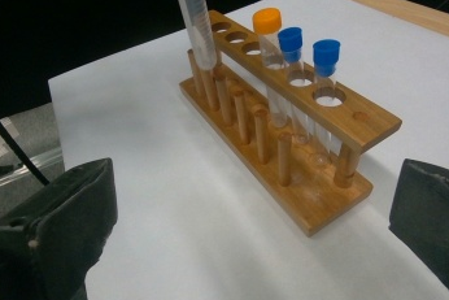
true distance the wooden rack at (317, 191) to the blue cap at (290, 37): 12.1 centimeters
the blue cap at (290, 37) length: 2.2 centimeters
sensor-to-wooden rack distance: 22.9 centimeters
